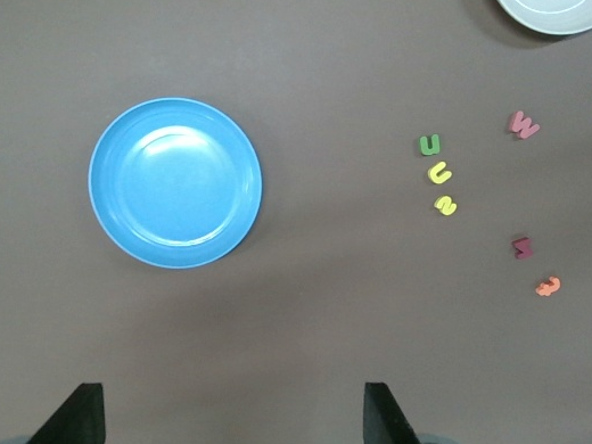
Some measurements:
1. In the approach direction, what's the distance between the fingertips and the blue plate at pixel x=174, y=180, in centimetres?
36.8 cm
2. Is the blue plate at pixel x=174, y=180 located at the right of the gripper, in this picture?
no
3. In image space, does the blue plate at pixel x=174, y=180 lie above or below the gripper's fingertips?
above
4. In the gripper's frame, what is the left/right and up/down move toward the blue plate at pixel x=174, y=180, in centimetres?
left by 9.5 cm / up by 8.4 cm
